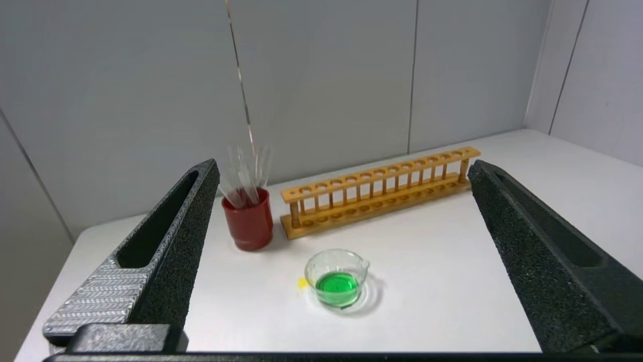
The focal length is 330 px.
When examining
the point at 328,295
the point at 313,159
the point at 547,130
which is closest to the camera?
the point at 328,295

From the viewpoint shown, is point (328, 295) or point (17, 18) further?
point (17, 18)

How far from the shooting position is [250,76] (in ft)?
2.125

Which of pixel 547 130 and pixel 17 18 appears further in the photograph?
pixel 547 130

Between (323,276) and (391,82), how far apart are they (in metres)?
0.478

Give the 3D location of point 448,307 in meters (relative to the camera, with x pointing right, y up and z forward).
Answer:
(0.174, -0.172, 0.431)

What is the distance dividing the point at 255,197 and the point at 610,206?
649mm

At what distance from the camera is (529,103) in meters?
0.905

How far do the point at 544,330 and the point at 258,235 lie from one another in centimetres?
50.4

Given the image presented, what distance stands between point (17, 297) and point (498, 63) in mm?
1258

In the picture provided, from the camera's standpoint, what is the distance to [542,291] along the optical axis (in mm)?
82

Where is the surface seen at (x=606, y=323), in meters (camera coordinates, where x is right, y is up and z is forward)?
(0.057, -0.028, 0.063)

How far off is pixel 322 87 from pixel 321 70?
0.036 metres

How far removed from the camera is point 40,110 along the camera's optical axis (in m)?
0.565

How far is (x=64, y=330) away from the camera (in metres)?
0.063

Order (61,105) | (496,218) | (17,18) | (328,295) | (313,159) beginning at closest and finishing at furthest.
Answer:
1. (496,218)
2. (328,295)
3. (17,18)
4. (61,105)
5. (313,159)

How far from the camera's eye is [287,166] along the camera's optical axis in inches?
30.30

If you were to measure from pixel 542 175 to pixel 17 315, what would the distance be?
1223mm

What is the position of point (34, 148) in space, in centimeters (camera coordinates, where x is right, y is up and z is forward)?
(-52.2, 5.5, 59.0)

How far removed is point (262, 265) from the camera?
52.7cm

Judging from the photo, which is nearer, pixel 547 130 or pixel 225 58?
pixel 225 58

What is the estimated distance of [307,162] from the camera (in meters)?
0.781

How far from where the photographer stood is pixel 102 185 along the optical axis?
65.9 centimetres
